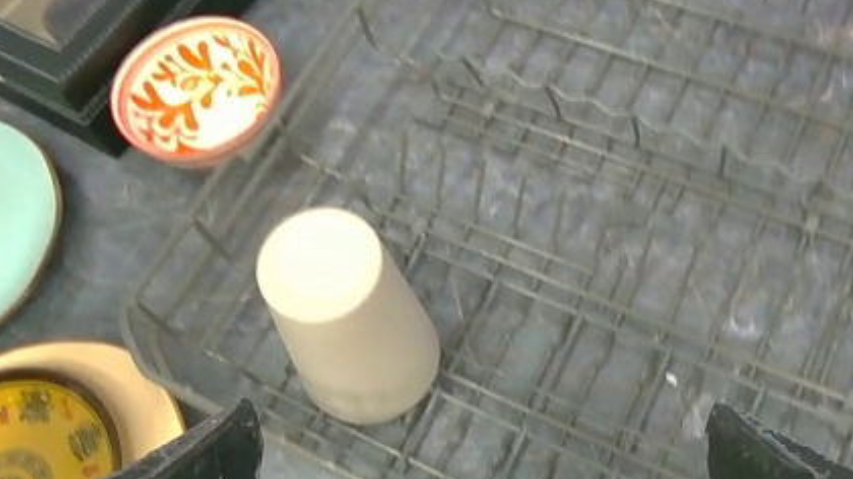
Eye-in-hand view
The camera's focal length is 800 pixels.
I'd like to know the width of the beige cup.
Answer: 6.9 cm
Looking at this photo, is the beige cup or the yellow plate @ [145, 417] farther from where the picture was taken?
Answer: the yellow plate
